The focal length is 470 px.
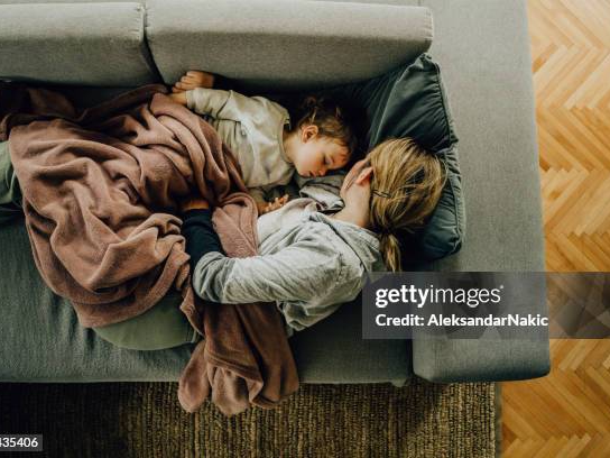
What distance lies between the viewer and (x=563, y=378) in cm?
157

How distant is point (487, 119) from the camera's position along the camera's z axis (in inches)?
44.8

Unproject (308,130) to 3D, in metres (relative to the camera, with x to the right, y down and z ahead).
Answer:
(0.01, -0.24, 1.15)

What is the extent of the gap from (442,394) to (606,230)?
0.81 m

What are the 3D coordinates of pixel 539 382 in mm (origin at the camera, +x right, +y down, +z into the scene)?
(775, 505, 1566)

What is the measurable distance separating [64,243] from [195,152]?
1.13ft

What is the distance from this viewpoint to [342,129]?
3.76 feet

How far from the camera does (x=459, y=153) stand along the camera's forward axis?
3.72 feet

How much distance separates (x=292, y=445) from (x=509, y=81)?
46.9 inches

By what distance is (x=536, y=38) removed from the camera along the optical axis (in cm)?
165

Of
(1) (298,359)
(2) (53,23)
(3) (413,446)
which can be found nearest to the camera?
(2) (53,23)

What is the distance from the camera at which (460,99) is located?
3.76 ft

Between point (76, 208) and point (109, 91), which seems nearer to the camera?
point (76, 208)

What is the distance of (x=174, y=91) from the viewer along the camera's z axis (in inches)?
45.3

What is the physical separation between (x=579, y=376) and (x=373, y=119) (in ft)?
3.75

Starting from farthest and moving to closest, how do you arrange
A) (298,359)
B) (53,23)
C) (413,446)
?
(413,446) → (298,359) → (53,23)

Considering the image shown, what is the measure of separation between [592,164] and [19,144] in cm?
175

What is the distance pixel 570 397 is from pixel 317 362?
967 millimetres

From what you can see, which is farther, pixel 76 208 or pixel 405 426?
pixel 405 426

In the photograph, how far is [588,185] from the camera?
5.40ft

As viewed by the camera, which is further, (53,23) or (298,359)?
(298,359)

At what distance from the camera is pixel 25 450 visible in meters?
1.41

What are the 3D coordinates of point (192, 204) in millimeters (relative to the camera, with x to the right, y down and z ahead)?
(-273, -59, 1144)
